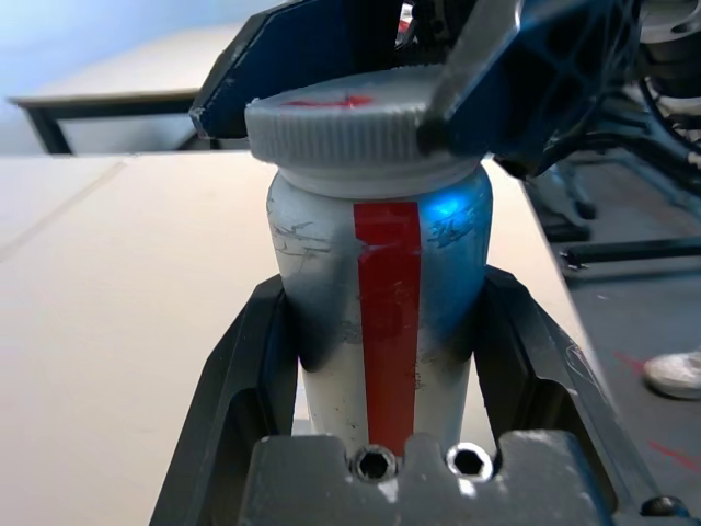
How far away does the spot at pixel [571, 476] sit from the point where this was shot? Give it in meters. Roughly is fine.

approx. 0.06 meters

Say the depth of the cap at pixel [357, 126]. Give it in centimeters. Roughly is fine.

approx. 8 centimeters

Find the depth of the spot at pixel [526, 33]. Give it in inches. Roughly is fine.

approx. 3 inches

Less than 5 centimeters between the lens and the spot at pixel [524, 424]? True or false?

false

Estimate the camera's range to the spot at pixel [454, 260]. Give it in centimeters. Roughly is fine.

approx. 9 centimeters

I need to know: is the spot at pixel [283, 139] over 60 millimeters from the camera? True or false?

true

